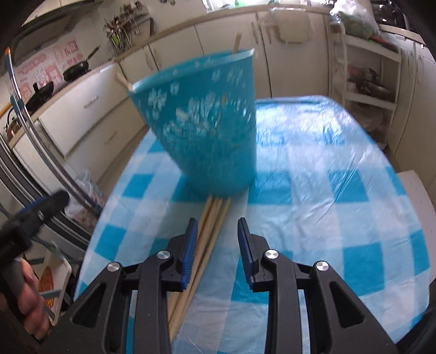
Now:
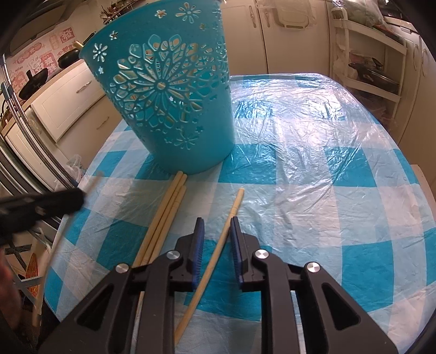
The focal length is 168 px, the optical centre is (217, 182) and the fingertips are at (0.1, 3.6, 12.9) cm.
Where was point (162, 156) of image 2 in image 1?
[196, 182]
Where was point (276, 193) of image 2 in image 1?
[292, 212]
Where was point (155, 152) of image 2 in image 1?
[190, 177]
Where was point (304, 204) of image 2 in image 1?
[314, 219]
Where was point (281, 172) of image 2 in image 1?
[295, 195]
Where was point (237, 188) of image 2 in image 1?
[263, 209]
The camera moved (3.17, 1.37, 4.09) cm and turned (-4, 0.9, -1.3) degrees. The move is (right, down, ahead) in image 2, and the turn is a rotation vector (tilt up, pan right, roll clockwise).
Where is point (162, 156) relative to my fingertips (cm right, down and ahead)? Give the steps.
Match in image 1: (196, 182)
Lens distortion: too large to triangulate
Estimated depth ≈ 15.7 cm
Right of the camera ≈ -5.4 cm
Down from the camera ≈ -2.5 cm
From the fingertips = (right, down, depth) − fingertips = (-5.4, -2.5, 15.7) − (0.1, 3.6, 12.9) = (-5.5, -6.1, 2.8) cm
Would the fingertips close on that exact spot? no
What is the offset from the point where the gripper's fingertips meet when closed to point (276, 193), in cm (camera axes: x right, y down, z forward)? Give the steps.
Match in image 1: (292, 212)
Lens distortion: too large to triangulate
Estimated depth ≈ 13.9 cm
Right of the camera ≈ 5.1 cm
Down from the camera ≈ 1.0 cm
From the fingertips = (right, down, depth) − fingertips = (5.1, 1.0, 13.9) − (0.1, 3.6, 12.9) = (5.0, -2.6, 1.0) cm
Would the fingertips close on that exact spot? no
